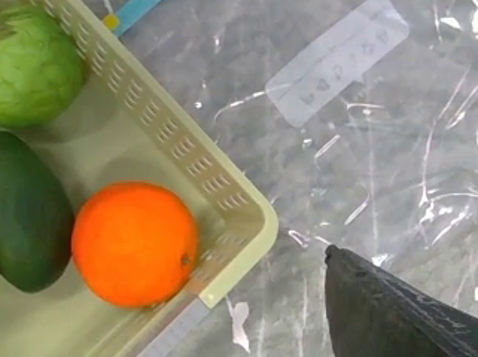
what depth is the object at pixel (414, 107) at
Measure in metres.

Depth: 0.465 meters.

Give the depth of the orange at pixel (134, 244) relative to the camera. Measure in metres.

0.360 meters or so.

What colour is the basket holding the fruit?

Pale yellow-green

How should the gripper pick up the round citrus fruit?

Grip it gently around its sides so that it isn't squashed or dropped.

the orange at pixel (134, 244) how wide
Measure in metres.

Close to 0.073 meters.

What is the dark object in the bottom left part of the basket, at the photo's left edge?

A dark green fruit, like an avocado

